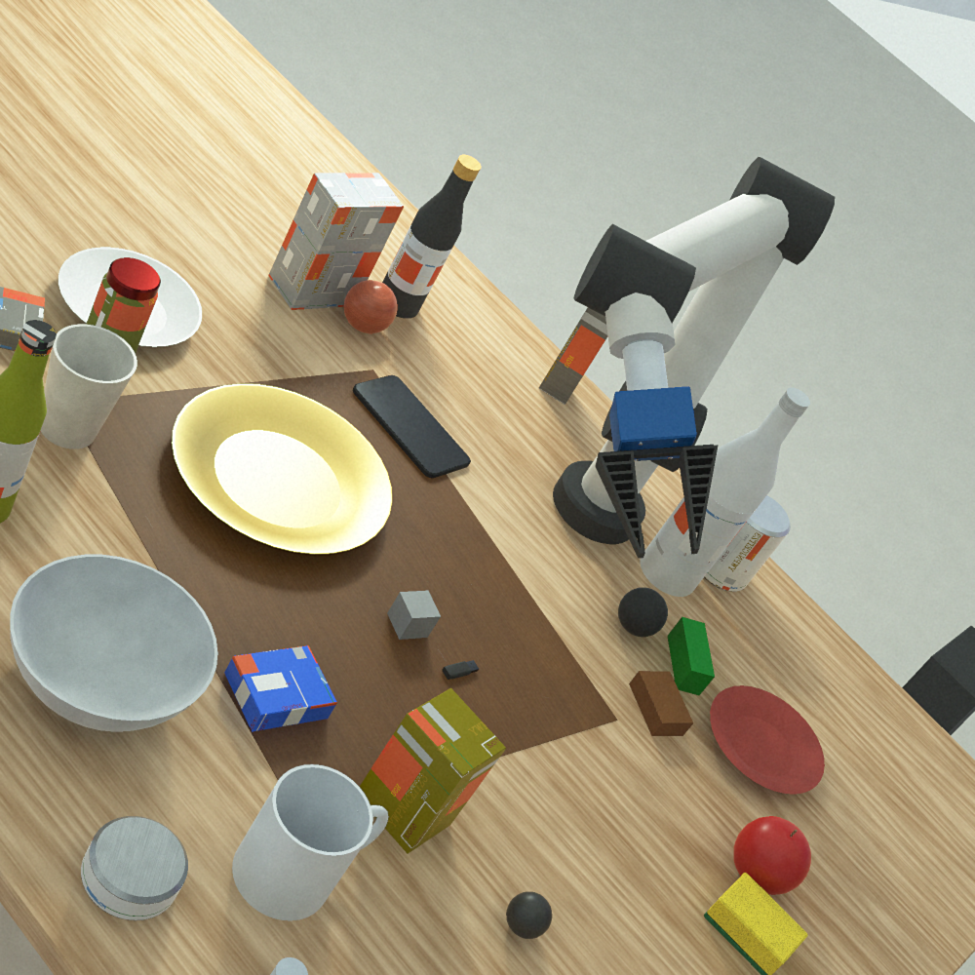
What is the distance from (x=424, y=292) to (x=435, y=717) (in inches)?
30.51

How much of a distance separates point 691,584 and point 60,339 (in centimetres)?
78.6

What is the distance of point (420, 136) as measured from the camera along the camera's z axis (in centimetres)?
417.6

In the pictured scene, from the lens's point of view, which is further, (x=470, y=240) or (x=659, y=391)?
(x=470, y=240)

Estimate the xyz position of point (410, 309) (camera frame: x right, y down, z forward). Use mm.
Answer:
(-99, -229, 2171)

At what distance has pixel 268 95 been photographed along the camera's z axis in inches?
95.24

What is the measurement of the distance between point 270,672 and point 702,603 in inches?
24.50

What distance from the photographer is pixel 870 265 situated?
4752mm

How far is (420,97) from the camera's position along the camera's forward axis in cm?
431.8

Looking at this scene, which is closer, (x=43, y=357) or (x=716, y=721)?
(x=43, y=357)

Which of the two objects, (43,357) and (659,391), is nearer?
(43,357)

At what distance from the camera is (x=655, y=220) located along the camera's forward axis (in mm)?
4394

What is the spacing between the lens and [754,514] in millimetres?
2011

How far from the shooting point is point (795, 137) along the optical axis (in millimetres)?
5144

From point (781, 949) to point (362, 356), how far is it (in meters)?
0.873

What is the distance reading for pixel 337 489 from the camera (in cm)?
188.6

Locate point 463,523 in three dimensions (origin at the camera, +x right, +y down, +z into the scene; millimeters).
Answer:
(-28, 41, 1945)
